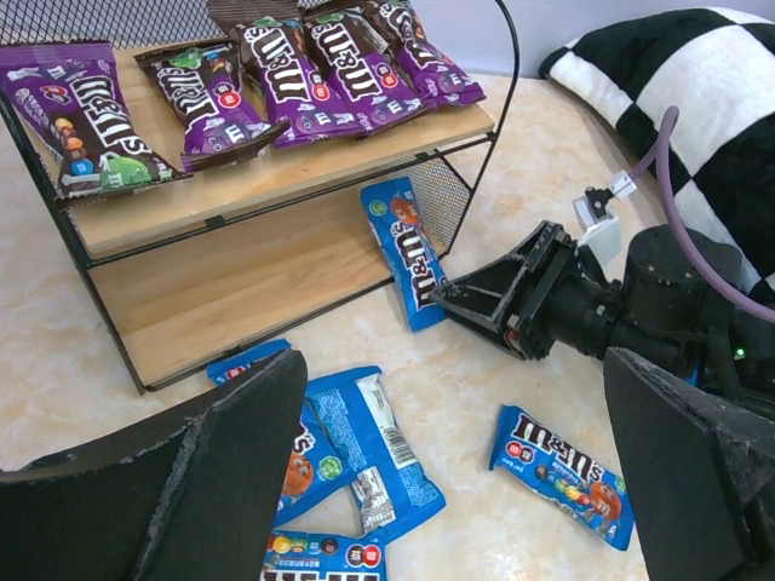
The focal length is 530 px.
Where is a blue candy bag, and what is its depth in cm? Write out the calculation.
Location: (568, 478)
Edges: (550, 500), (580, 453)
Size in pixels = √((580 − 550)² + (500 − 453)²) = 56 px
Physical size ≈ 4.5 cm
Distance from the camera = focal length × physical size ÷ size in pixels = 530 × 4.5 ÷ 56 = 42.6 cm
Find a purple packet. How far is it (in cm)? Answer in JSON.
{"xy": [55, 78], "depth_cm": 28.2}
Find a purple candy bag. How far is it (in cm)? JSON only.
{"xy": [383, 102], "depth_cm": 35.7}
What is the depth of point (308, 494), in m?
0.363
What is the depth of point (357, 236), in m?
0.502
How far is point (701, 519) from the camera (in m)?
0.091
